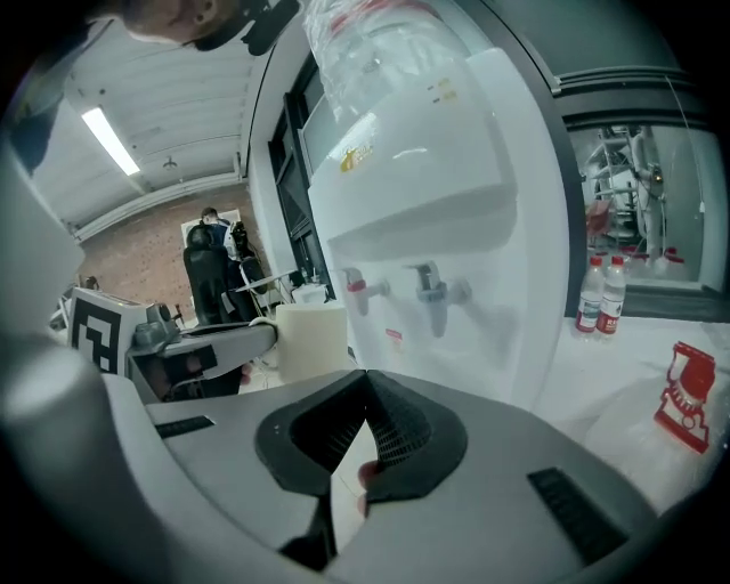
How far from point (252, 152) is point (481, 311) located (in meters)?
3.195

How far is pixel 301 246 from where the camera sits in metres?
2.319

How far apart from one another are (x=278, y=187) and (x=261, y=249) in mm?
1308

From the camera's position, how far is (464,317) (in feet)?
0.538

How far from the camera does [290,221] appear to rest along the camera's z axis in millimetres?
2217

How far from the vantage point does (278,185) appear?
2090mm

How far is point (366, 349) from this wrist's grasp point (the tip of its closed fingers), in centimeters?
21.5

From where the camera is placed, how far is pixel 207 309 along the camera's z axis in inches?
36.46

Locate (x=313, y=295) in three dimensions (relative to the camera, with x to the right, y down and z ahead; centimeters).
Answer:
(-51.2, 10.5, 160.0)

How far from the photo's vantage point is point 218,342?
0.105 metres

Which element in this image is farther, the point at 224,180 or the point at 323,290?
the point at 224,180

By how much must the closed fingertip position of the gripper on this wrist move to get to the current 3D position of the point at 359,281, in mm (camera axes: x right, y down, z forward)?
(-1, -58, 106)

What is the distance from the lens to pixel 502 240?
107mm

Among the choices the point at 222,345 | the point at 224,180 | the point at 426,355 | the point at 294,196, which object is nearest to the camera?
the point at 222,345

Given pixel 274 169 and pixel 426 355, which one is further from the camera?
pixel 274 169

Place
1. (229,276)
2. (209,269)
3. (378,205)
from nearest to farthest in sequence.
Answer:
(378,205) < (209,269) < (229,276)

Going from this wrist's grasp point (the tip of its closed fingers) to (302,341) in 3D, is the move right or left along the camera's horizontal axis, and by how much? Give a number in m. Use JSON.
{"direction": "left", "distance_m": 0.053}

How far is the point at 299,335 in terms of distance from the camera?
0.151 metres

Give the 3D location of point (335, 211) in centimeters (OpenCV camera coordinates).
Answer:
(-4.0, -9.5, 21.1)

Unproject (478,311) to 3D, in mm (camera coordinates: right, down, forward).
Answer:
(109, 26, 150)

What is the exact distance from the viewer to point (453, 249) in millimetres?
148

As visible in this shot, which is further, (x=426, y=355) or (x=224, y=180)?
(x=224, y=180)

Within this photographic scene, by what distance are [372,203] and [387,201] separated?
0.064 feet

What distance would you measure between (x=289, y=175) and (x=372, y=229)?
2.382 m

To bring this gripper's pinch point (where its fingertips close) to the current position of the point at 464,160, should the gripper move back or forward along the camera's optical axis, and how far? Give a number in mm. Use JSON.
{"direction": "back", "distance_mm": 19}

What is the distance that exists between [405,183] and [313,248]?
2149 millimetres

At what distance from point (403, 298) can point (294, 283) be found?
226.9 centimetres
